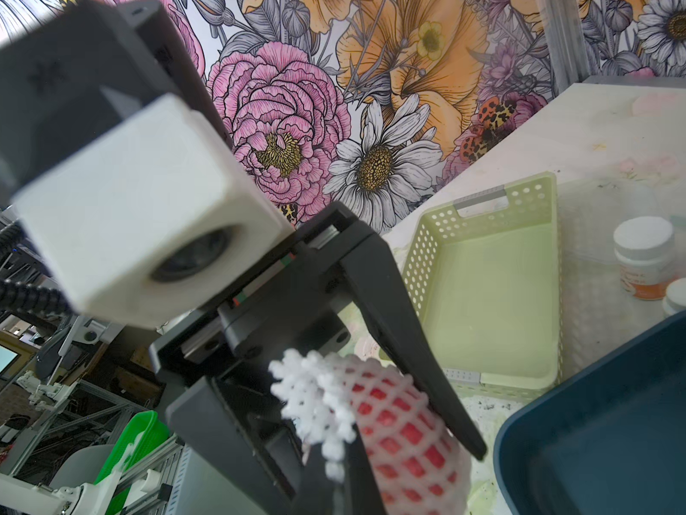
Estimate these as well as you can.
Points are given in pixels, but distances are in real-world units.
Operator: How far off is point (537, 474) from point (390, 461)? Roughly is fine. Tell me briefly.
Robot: About 11in.
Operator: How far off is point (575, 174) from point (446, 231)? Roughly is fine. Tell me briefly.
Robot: About 9in.
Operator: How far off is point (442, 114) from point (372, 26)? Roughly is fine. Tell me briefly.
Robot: About 9in.
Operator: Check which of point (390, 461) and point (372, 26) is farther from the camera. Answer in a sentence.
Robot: It's point (372, 26).
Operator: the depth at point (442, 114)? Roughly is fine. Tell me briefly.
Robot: Maybe 26in.
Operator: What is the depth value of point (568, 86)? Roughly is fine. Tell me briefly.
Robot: Roughly 26in from the viewpoint.
